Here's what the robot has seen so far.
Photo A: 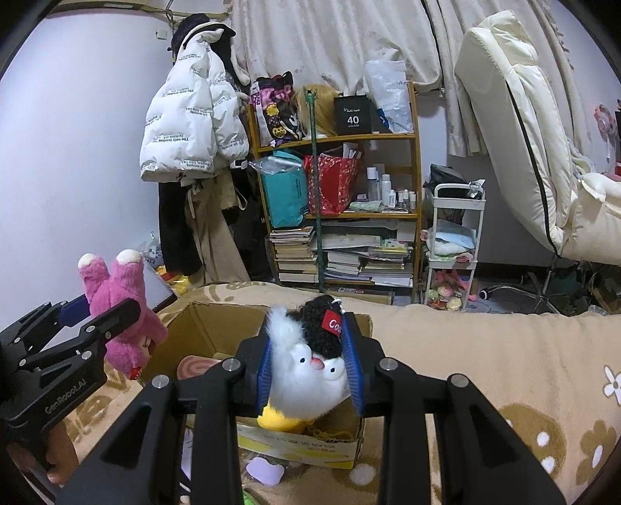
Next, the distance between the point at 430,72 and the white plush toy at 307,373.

Around 118.7 centimeters

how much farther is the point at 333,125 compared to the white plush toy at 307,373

Around 78.8 centimeters

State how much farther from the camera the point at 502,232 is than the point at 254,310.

Around 70.1 centimeters

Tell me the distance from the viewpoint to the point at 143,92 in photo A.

Around 85.5 centimeters

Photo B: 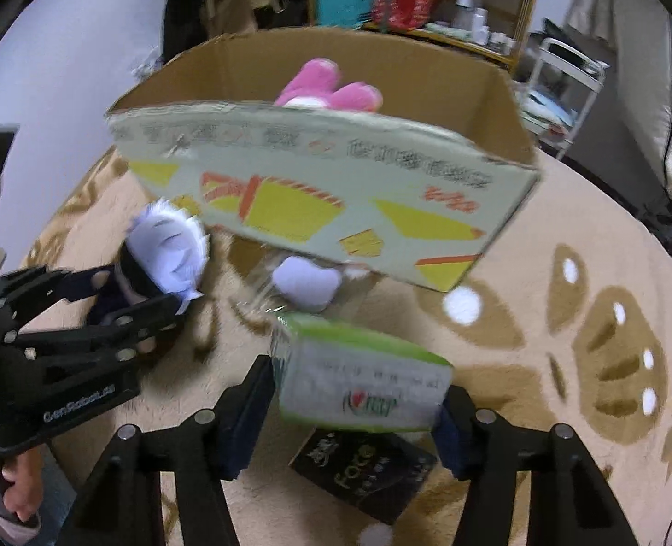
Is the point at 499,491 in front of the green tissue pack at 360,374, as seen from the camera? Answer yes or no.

Yes

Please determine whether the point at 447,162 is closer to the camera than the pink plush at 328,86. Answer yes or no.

Yes

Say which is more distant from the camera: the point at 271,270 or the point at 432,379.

The point at 271,270

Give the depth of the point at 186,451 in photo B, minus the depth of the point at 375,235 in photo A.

-99.5 centimeters

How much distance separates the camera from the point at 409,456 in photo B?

Around 11.6 centimeters

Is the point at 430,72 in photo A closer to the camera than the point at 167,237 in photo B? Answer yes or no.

No

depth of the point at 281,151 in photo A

Around 94.6 centimeters

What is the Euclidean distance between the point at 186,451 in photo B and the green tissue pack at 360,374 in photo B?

Around 5.6 centimeters

